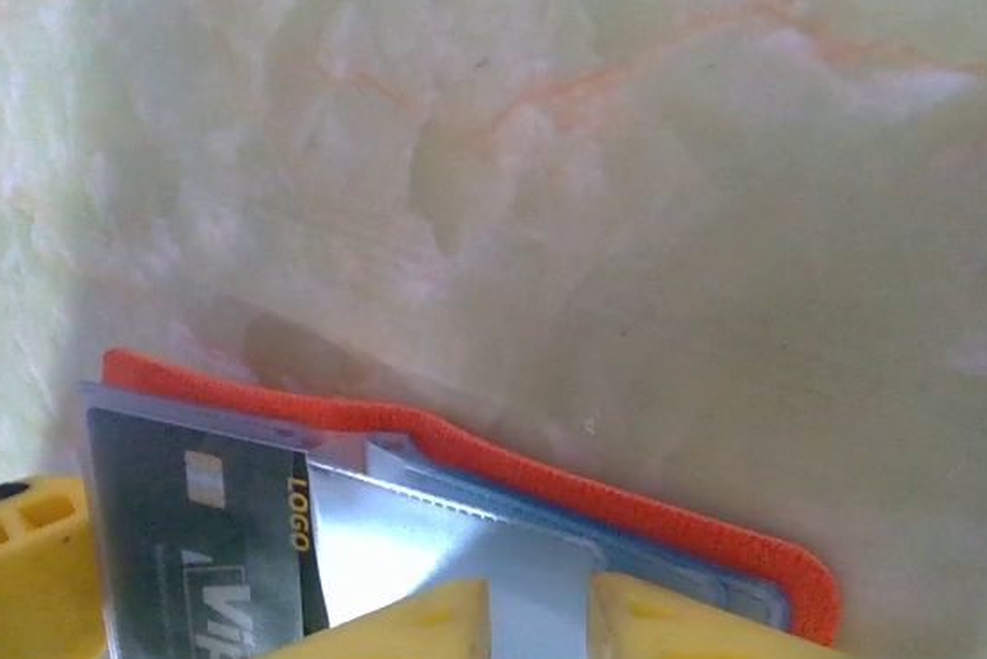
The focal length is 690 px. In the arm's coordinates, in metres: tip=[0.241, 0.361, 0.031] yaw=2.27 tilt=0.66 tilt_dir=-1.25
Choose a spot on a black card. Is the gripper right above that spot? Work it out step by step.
Black card: at (203, 533)
Spot straight below the gripper: (553, 596)
Error right in the image ≈ -0.069 m
Error up in the image ≈ -0.005 m, ignoring height (the point only appears above the landing spot because of the viewpoint)
Image right, in the arm's axes = (cos(yaw), sin(yaw)) = (cos(2.27), sin(2.27)) = (-0.644, 0.765)
Image up, in the arm's axes = (-sin(yaw), cos(yaw)) = (-0.765, -0.644)
Move = error right × image right + error up × image up = -0.069 × (-0.644, 0.765) + (-0.005) × (-0.765, -0.644) = (0.048, -0.050) m
Goal = tip + move = (0.241, 0.361) + (0.048, -0.050) = (0.289, 0.311) m
Distance to move = √(0.048² + (-0.050)²) = 0.069 m
Lined up (within 0.02 m)? 0.069 ≥ 0.02, so no
